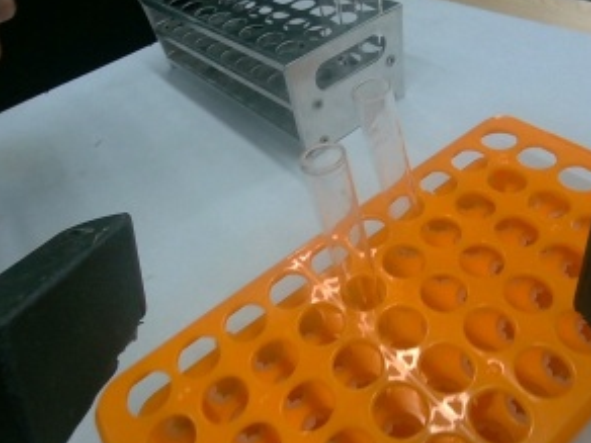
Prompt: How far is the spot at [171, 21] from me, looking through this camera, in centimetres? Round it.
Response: 40 cm

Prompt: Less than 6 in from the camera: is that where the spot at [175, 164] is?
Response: Nope

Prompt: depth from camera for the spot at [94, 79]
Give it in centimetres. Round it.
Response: 49 cm

